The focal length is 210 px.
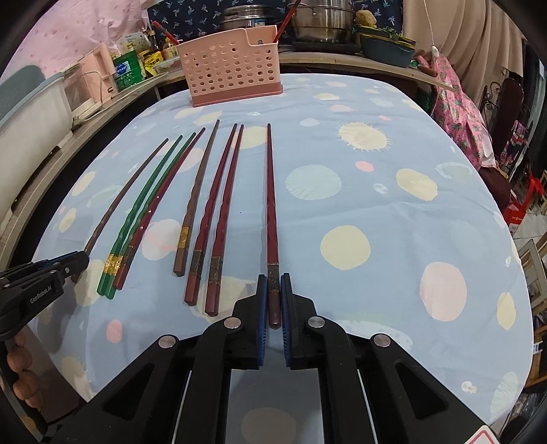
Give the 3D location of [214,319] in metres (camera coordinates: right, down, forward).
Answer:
(-0.037, 0.056, 0.120)

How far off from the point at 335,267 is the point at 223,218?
94 millimetres

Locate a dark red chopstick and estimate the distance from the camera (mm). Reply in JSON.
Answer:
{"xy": [271, 198], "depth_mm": 172}

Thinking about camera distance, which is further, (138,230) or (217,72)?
(217,72)

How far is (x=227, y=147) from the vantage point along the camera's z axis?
0.23 m

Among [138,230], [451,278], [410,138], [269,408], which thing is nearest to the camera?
[269,408]

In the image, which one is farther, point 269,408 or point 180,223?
point 180,223

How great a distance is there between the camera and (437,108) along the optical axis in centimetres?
57.9

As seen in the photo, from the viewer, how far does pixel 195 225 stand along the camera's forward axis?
0.17 m

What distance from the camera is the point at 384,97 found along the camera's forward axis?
31.9cm

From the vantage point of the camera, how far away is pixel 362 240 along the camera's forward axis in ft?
0.47

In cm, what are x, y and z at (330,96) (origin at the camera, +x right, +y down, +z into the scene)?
(9.7, -23.4, 31.1)

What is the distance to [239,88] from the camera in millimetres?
331

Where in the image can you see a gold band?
(183,237)

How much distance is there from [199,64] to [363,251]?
406mm

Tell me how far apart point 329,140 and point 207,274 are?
0.19 metres

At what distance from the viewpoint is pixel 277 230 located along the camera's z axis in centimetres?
15.5

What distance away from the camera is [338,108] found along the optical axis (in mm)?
275
